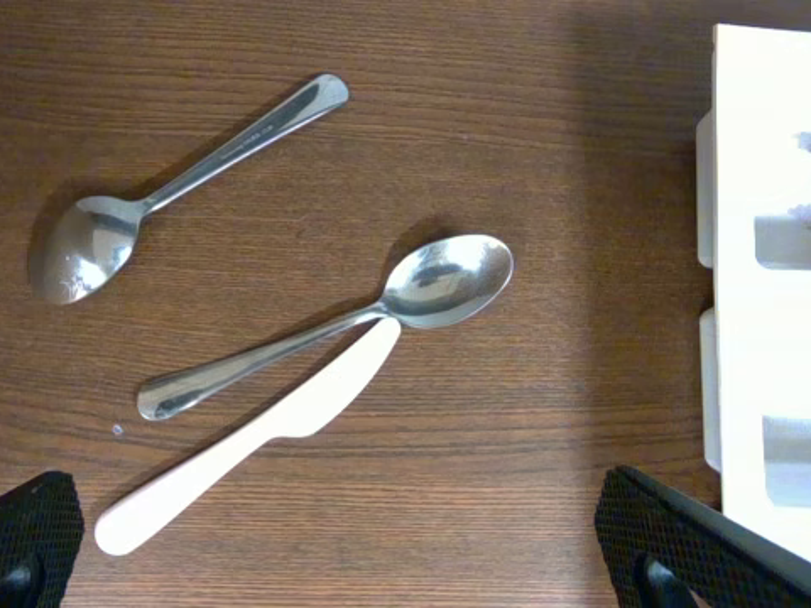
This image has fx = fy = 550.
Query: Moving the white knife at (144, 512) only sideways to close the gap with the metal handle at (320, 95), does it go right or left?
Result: right
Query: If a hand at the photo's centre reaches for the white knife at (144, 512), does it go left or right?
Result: left
